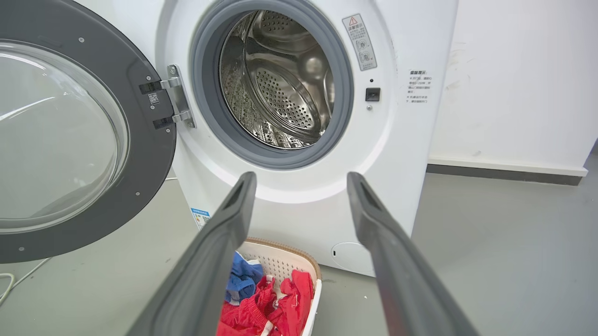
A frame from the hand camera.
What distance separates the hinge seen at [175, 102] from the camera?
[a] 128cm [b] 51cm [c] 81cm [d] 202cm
b
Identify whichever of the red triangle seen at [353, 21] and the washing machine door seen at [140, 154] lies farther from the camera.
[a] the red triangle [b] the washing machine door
b
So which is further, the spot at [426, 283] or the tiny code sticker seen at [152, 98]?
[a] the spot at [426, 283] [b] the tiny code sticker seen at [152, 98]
b
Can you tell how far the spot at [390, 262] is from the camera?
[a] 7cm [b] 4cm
a
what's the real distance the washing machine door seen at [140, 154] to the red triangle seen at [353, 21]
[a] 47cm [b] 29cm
a
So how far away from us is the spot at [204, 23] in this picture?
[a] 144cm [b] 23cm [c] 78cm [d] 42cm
d
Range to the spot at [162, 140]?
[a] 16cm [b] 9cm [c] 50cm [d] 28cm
c
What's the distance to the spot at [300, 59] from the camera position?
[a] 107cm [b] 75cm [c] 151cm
b
